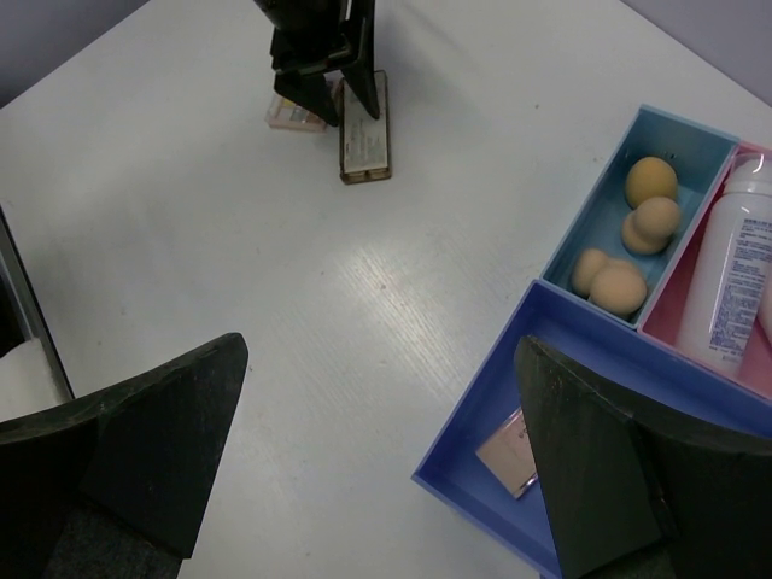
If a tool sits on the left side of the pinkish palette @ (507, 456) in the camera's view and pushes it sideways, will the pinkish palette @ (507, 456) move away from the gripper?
Yes
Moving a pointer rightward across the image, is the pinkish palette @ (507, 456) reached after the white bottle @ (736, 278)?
No
